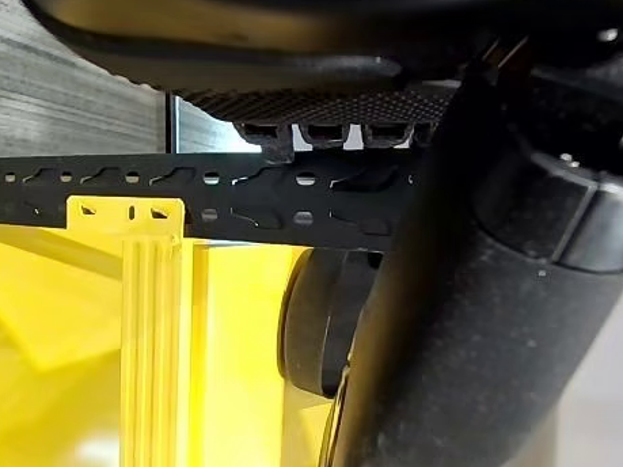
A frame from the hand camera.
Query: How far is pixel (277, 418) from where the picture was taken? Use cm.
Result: 35.6
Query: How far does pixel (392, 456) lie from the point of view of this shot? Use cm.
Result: 8.2
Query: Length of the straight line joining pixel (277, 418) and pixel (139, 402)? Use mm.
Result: 128
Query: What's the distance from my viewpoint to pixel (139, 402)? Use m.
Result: 0.268
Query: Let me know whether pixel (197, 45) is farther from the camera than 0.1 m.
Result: No.
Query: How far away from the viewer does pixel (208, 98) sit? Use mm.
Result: 89
